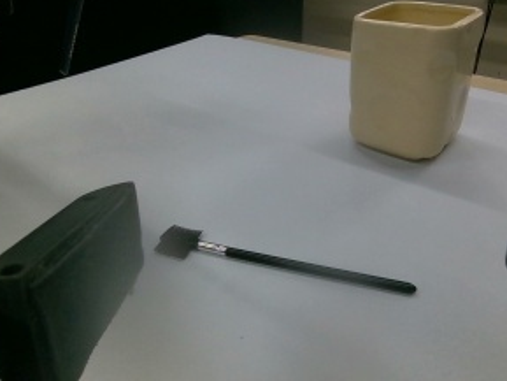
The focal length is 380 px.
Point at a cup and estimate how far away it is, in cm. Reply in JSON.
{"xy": [414, 37], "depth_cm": 26.4}
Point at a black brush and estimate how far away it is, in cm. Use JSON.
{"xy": [179, 239], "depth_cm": 25.6}
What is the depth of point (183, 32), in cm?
116.8
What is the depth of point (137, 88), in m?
0.499
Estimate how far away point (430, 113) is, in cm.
28.9
